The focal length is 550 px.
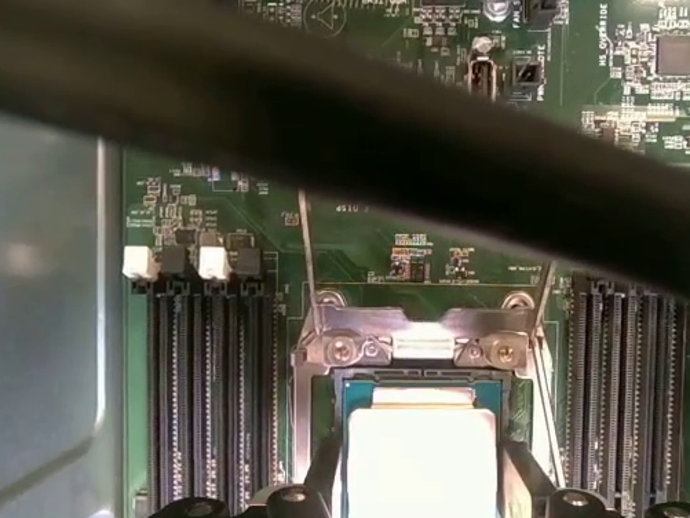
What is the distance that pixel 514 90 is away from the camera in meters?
0.157

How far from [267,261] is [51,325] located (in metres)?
0.058

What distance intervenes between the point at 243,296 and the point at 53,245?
0.162 ft

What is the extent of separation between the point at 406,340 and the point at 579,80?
3.56 inches

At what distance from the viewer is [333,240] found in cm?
16.1

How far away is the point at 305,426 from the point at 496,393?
0.057 meters

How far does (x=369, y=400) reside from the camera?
15.4cm

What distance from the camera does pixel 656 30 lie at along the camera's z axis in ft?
0.506

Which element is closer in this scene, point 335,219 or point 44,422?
point 44,422

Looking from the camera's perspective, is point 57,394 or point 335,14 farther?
point 335,14

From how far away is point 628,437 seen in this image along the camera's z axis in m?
0.150

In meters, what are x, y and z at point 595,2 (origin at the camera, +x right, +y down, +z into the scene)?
(0.073, -0.074, 0.156)

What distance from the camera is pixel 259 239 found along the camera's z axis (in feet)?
0.534

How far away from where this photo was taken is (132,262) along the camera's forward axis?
0.147m

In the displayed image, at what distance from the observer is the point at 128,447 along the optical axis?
0.535 feet

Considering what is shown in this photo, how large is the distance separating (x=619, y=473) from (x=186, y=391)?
129mm

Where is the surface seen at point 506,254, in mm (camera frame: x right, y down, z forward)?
(47, -1, 157)

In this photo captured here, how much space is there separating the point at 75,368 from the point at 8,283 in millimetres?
33

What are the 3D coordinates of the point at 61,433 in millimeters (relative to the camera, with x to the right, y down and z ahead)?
(-72, 45, 140)

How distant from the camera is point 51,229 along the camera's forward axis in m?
0.139
